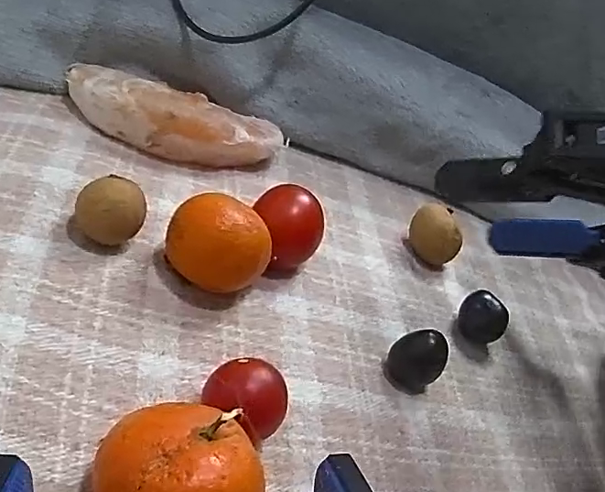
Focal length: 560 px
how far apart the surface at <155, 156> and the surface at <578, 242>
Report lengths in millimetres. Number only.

204

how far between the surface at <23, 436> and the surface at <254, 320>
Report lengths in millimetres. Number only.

94

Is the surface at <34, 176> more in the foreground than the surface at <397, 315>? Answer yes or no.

Yes

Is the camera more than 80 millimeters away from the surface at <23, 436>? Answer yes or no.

Yes

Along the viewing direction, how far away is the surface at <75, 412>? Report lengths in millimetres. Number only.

137

